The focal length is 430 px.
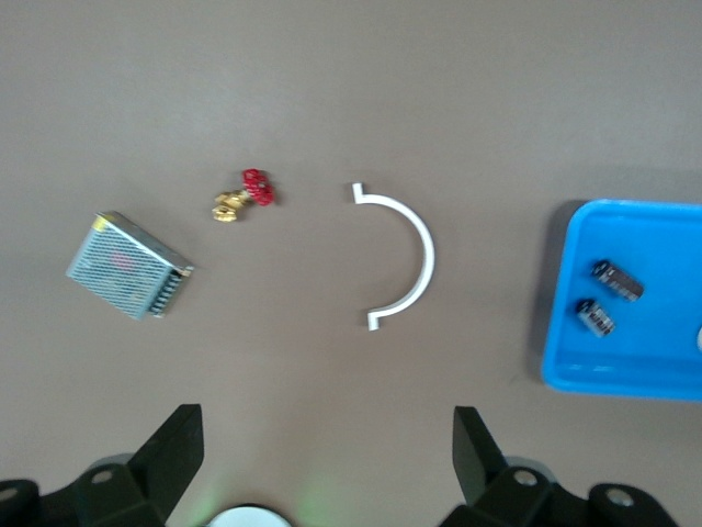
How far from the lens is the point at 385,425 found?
64.1cm

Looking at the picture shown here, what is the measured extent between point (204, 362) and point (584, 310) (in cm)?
53.6

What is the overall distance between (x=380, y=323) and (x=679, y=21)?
1.684 ft

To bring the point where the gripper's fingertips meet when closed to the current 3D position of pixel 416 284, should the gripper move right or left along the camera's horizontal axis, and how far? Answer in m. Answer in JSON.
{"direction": "right", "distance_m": 0.093}

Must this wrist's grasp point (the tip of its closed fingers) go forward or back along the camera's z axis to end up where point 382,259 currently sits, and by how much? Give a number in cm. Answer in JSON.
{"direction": "forward", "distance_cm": 41.4}

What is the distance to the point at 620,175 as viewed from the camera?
54.1cm

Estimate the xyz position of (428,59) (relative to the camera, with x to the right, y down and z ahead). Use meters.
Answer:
(0.090, -0.253, 0.515)

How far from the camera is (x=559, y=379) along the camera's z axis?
584 millimetres

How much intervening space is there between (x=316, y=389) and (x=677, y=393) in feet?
1.656

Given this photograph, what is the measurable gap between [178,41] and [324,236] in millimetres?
300

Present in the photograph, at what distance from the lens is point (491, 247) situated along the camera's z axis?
569 mm

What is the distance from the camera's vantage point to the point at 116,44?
0.523m

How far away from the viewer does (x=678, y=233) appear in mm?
554

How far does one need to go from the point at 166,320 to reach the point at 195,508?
33.0cm

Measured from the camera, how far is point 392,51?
514 millimetres

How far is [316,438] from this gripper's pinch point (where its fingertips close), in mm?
527

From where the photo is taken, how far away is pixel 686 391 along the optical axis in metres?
0.584

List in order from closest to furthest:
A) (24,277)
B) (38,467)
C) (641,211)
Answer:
(641,211) < (24,277) < (38,467)

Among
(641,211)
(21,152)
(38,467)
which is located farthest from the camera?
(38,467)

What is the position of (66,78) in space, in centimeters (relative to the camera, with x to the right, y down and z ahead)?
(-36.6, -24.1, 53.5)

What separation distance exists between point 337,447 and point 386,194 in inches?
15.35

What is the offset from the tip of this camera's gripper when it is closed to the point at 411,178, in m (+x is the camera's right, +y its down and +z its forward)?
(0.085, -0.178, 0.386)

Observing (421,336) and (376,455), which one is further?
(376,455)

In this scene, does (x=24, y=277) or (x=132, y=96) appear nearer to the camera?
(x=132, y=96)

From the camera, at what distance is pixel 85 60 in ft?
1.735

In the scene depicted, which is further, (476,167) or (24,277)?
(24,277)

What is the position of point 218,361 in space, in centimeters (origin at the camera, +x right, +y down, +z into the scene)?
(-20.0, 13.8, 62.5)
